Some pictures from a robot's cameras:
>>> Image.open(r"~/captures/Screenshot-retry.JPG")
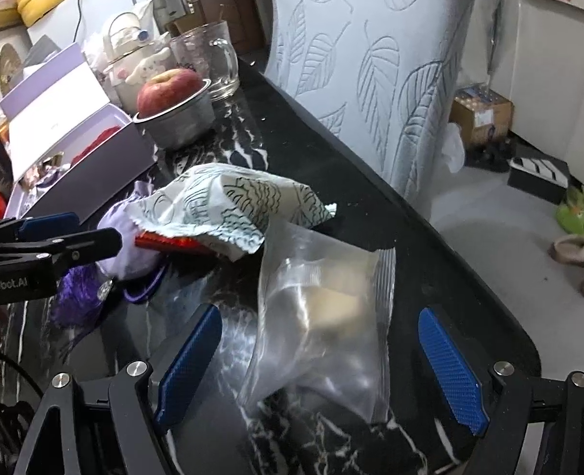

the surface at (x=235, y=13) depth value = 2935 millimeters.
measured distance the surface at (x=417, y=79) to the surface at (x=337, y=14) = 203 millimeters.
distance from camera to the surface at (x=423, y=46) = 247 millimeters.
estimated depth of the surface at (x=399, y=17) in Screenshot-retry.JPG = 263 millimeters.
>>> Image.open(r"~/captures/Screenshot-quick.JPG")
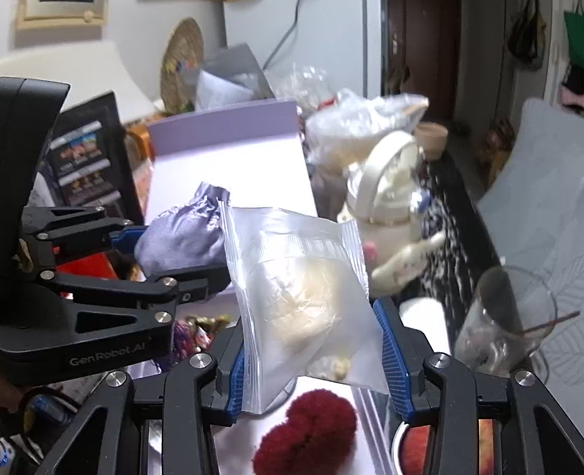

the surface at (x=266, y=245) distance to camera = 115 millimeters.
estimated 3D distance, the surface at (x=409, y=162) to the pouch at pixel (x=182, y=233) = 227 millimeters.
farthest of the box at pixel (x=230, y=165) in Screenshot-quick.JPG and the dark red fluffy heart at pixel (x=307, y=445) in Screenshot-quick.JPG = The box.
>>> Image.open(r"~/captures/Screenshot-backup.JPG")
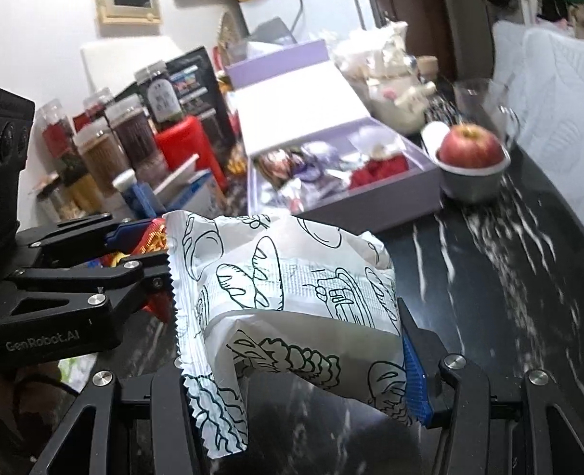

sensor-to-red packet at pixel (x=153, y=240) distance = 140 millimeters.
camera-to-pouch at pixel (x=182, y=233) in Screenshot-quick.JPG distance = 166 millimeters.
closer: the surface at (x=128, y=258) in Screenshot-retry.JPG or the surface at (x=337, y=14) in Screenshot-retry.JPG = The surface at (x=128, y=258) in Screenshot-retry.JPG.
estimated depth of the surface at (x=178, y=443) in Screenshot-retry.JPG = 118 millimeters.
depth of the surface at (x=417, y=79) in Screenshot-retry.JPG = 275 millimeters.
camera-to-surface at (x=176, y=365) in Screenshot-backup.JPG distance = 80 millimeters.
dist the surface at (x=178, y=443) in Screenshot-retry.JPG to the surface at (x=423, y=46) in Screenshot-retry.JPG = 391 millimeters.
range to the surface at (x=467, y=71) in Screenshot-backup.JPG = 2780 millimeters.
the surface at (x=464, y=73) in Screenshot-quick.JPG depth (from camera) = 2699 millimeters.
